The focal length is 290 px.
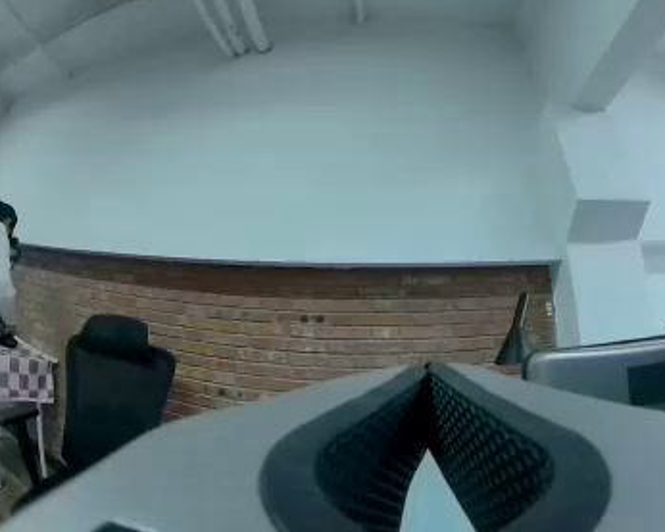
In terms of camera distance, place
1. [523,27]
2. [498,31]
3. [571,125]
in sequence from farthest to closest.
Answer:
[498,31], [523,27], [571,125]

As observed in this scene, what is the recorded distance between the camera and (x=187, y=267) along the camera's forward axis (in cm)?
149.4

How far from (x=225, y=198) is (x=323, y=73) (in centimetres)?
86.2

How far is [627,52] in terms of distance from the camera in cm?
53.2

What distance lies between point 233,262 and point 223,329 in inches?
12.26

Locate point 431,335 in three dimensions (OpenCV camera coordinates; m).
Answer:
(0.395, 0.298, 1.153)

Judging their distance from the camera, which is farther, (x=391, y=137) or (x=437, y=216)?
(x=391, y=137)

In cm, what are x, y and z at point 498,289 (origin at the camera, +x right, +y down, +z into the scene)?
(70.4, 12.0, 111.6)

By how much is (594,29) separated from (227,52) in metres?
2.041

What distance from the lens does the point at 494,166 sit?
1.107 metres

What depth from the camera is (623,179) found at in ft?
2.438

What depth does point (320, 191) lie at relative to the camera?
1269mm

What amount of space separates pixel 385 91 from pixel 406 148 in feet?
1.303

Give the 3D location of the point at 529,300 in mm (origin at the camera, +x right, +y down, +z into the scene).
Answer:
(836, 180, 1069)

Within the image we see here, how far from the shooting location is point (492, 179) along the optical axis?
109.7 centimetres

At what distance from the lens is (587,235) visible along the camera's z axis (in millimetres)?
861

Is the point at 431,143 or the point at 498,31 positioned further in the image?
the point at 498,31

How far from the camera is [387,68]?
4.493 ft

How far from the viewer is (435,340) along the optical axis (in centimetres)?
114.3

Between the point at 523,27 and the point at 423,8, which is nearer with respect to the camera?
the point at 523,27

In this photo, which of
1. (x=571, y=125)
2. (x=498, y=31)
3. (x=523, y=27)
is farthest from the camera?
(x=498, y=31)

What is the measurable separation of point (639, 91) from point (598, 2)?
109.4cm

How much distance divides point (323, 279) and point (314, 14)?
174.5cm
